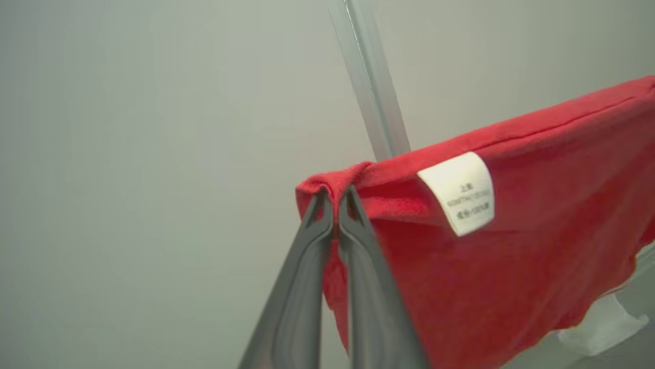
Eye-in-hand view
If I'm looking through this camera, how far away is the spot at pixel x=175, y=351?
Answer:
42.0 cm
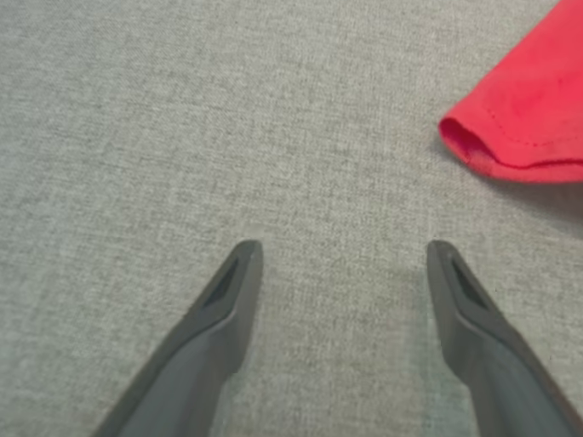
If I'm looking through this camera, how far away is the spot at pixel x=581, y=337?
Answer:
9.9 cm
